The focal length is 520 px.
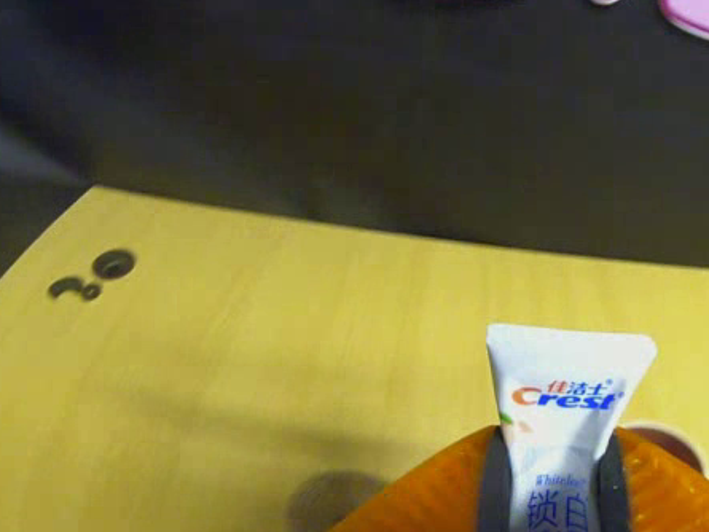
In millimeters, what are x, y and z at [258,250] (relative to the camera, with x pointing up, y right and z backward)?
(17, -108, -567)

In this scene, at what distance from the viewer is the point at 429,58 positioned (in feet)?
1.290

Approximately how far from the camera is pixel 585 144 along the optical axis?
42.5 cm

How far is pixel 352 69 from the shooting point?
0.417 meters

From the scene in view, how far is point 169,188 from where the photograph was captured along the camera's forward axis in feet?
1.945

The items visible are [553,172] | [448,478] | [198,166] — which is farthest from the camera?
[198,166]

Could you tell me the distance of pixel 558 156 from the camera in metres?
0.443

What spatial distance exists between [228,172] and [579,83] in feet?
1.233

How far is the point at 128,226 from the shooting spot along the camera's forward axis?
1.953 feet

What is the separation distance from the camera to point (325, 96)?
444mm

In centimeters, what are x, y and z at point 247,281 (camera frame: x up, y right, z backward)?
(-1.9, -11.3, -52.9)

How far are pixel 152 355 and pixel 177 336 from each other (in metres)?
0.035

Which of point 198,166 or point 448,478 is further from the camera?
point 198,166

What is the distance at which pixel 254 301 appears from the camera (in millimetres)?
505

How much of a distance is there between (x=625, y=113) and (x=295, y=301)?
37.3 centimetres

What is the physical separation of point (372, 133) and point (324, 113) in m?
0.050

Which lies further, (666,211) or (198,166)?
(198,166)

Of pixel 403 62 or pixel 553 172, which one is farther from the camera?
pixel 553 172

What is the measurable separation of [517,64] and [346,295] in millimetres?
294

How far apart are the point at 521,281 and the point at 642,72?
0.281m

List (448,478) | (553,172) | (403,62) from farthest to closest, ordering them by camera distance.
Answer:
(553,172)
(403,62)
(448,478)

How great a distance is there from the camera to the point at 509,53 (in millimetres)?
372

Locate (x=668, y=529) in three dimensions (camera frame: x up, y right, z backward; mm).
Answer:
(-62, 53, -74)
